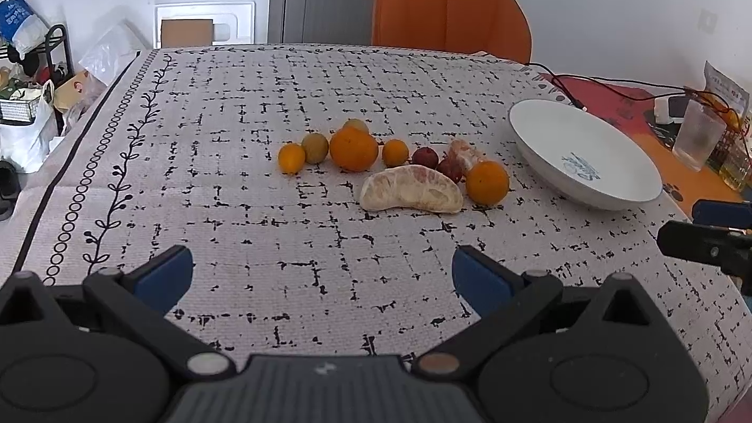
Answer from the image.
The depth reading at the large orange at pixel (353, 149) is 0.33 meters.
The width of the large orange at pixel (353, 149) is 0.04 meters.
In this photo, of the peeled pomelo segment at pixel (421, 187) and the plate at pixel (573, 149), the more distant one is the plate.
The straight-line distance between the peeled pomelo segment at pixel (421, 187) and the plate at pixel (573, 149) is 0.25 meters.
